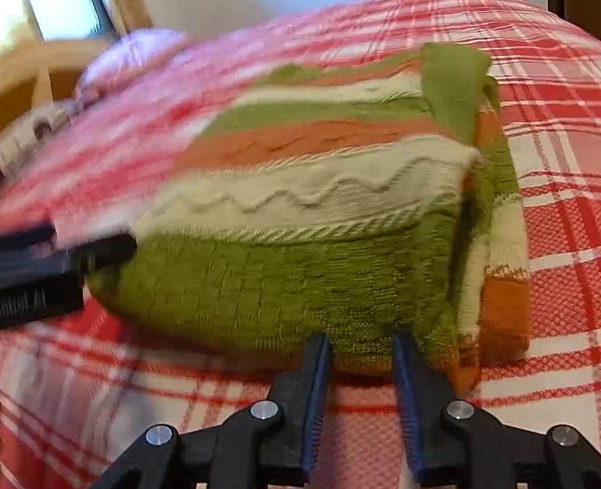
**Compare pixel column 429, row 334 with the sweater near column 311, row 201: which one is closer to the camera? Tell me briefly.**
It looks like pixel column 429, row 334 is nearer.

**Compare pixel column 468, row 29 with pixel column 101, row 312: which one is closer to the camera? Tell me briefly.**
It looks like pixel column 101, row 312 is nearer.

**Compare pixel column 233, row 371 with pixel column 206, row 479: which one is closer to the camera? Tell me briefly.**
It looks like pixel column 206, row 479 is nearer.

**Compare pixel column 567, row 141 with pixel column 345, row 368: which one is closer to the camera? Tell me briefly.**
It looks like pixel column 345, row 368 is nearer.

**Q: distance between pixel column 206, row 479 and the sweater near column 311, row 201? Tell me briefly.**
They're about 0.10 metres apart.

